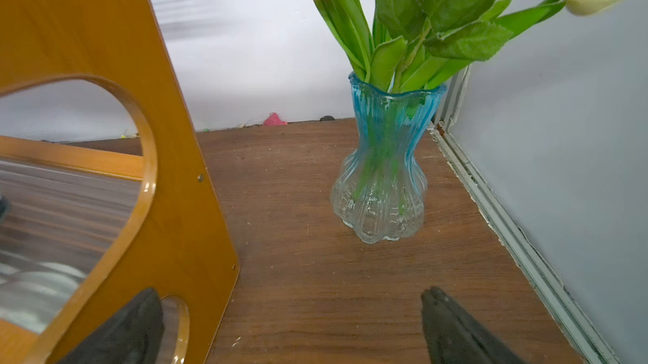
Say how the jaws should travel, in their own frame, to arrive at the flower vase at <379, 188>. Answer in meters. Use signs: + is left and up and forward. [-0.098, -0.081, 0.189]
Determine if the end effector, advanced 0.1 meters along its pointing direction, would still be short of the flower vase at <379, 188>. Yes
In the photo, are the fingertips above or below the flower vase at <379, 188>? Below
